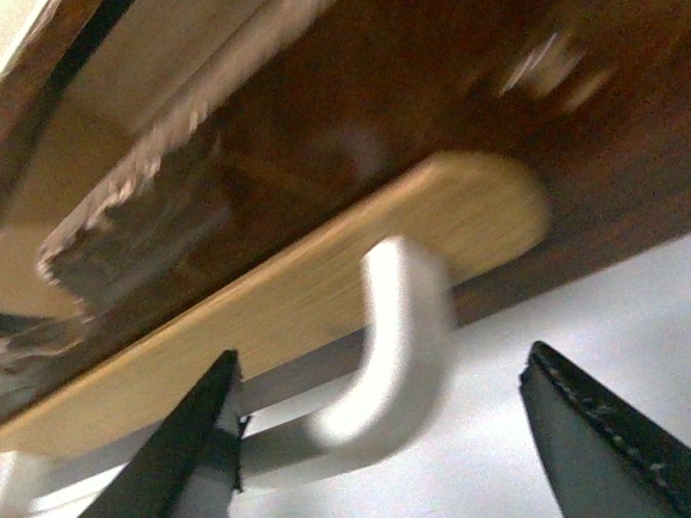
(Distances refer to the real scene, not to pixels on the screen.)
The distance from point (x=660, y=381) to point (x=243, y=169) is 179 millimeters.
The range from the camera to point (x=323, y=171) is 93 millimeters.
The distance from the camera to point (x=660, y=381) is 204 millimeters.
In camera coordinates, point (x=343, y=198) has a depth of 97 millimeters.
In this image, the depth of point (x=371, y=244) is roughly 103 millimeters.
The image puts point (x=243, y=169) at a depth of 93 millimeters.
